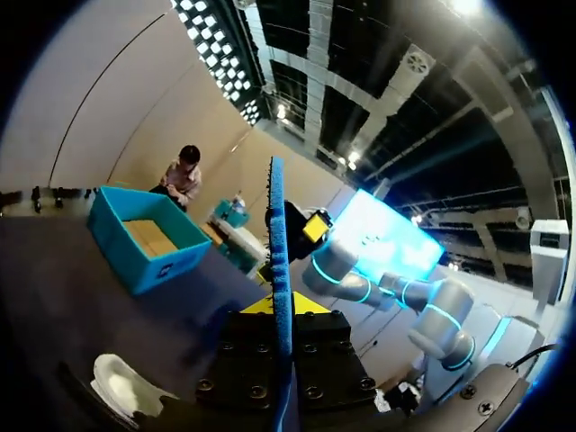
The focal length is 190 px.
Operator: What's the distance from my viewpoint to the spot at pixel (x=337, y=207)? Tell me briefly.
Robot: The depth of the spot at pixel (x=337, y=207) is 2206mm.
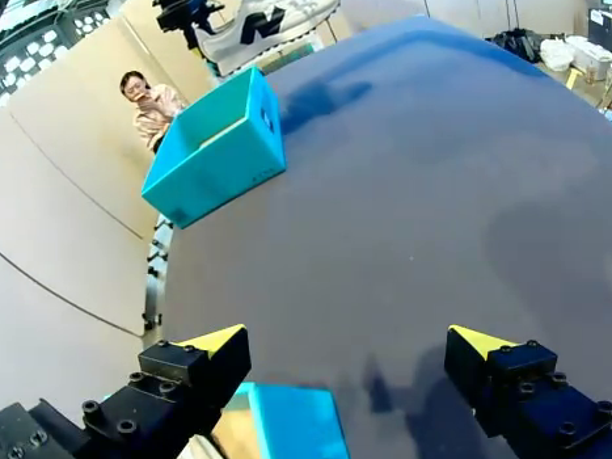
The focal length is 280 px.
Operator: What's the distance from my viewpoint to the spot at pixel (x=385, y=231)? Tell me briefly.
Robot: The depth of the spot at pixel (x=385, y=231) is 370mm.
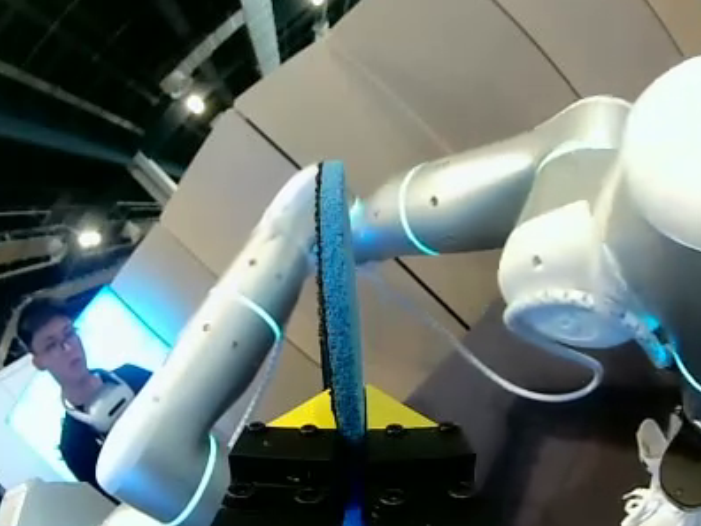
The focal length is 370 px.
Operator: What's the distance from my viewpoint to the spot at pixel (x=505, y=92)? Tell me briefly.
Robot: The depth of the spot at pixel (x=505, y=92) is 1727mm.
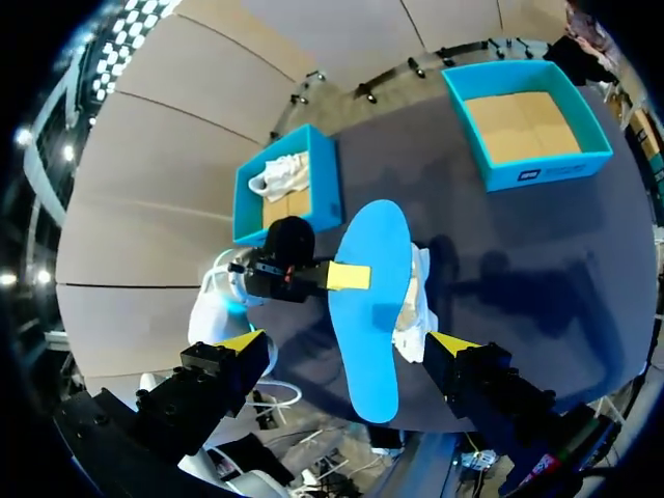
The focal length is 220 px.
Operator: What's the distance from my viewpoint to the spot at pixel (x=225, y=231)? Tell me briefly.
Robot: The depth of the spot at pixel (x=225, y=231) is 1771mm.
